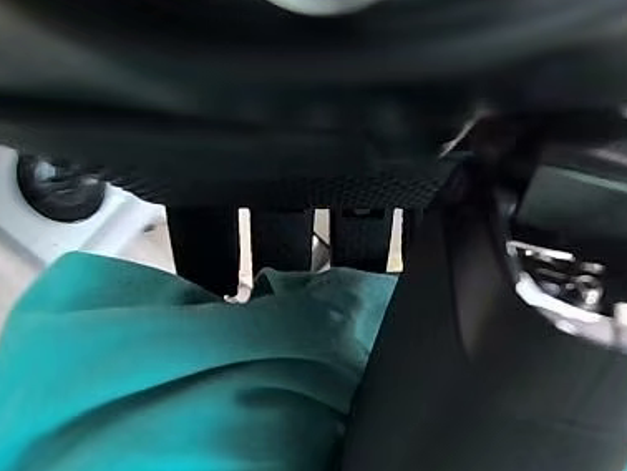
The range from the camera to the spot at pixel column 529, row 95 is 5.9 cm.
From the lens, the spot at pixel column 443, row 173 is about 7.8 cm away.
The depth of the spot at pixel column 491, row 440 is 6.2 cm.
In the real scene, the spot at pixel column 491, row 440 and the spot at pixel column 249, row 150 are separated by 4.9 cm, point to point.
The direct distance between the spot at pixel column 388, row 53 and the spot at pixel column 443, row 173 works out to 2.7 cm.
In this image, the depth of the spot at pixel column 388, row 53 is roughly 5.5 cm.
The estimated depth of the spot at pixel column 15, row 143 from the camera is 6.9 cm.
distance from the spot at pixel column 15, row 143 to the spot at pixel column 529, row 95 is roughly 6.4 cm
